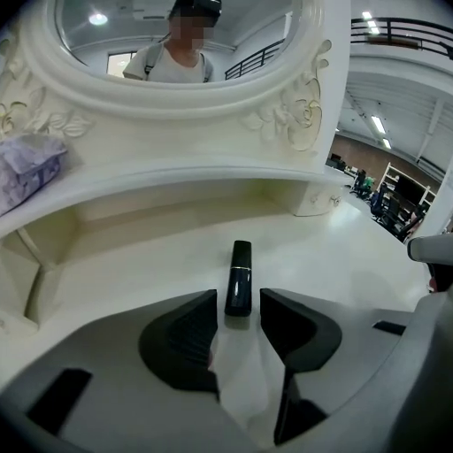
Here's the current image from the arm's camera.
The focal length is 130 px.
Operator: I'd like to know the width of the slim glossy black makeup tube. No need to be exact.
Robot: My estimate is 2 centimeters.
Operator: the depth at the slim glossy black makeup tube? No need to be exact.
Robot: Roughly 11 centimeters from the viewpoint.
